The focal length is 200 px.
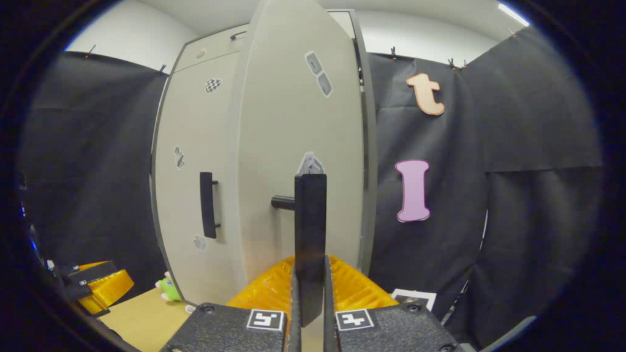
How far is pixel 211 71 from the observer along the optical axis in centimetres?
37.1

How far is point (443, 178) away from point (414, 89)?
1.711 feet

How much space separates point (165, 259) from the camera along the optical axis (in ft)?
1.337

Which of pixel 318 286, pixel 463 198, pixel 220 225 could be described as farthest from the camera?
pixel 463 198

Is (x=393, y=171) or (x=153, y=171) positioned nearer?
(x=153, y=171)

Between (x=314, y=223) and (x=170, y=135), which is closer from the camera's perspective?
(x=314, y=223)

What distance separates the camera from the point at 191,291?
1.337ft

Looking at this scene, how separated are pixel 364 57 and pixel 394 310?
42.8cm

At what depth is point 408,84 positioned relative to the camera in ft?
2.704

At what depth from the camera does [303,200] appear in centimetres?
11.4

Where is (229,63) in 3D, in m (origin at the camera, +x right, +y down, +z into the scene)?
(-0.196, -0.308, 0.365)

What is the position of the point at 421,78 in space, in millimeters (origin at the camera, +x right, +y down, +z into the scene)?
(575, -590, 807)

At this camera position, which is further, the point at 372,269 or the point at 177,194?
the point at 372,269

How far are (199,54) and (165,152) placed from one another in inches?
12.98

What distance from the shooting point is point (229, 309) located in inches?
2.34

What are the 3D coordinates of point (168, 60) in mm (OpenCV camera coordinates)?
(-951, -886, 806)

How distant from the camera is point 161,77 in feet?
2.714

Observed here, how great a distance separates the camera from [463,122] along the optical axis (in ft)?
2.507

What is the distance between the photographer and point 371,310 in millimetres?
62

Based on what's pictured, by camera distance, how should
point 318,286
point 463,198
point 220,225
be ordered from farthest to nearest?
point 463,198
point 220,225
point 318,286

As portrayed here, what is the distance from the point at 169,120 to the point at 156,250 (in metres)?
1.012

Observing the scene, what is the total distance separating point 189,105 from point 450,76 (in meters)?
1.253

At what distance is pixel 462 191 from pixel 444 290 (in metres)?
0.679
